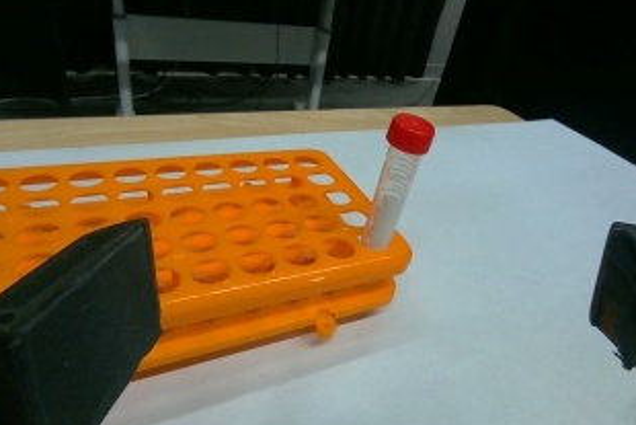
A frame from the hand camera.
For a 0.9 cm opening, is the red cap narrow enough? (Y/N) N
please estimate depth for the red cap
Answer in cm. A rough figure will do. ~20 cm
